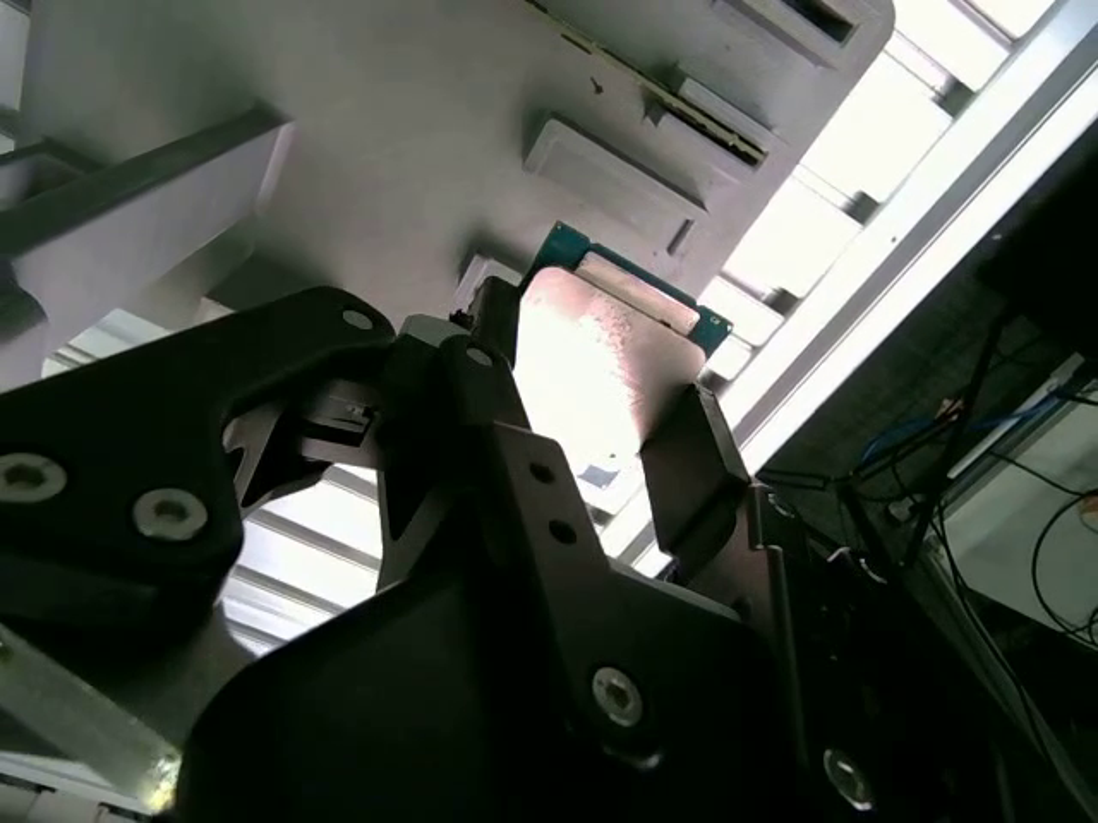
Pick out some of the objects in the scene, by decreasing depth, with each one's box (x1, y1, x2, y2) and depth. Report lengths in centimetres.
1. blue cable: [858, 396, 1059, 466]; 121.6 cm
2. black cable: [902, 312, 1012, 566]; 104.3 cm
3. gray plastic panel: [22, 0, 892, 324]; 20.7 cm

